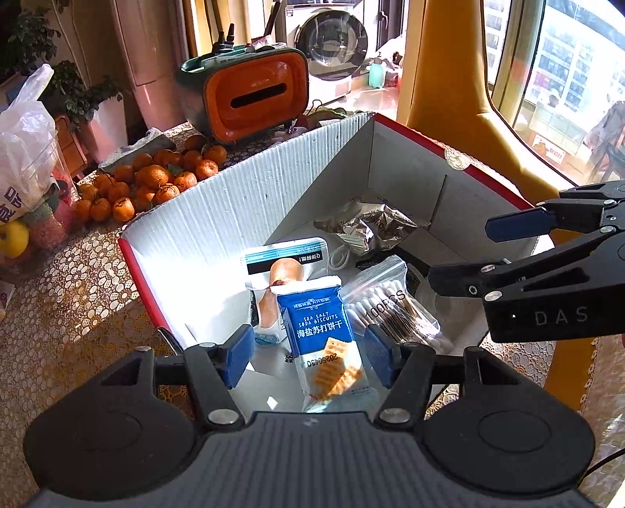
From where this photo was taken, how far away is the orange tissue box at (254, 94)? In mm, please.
Approximately 383mm.
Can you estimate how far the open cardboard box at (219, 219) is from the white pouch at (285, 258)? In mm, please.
Just about 67mm.
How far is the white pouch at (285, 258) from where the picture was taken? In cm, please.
Maybe 23.4cm.
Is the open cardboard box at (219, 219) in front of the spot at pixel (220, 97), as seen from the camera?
yes
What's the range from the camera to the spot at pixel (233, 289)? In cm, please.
Looks like 27.3cm.
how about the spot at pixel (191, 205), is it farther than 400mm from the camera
no
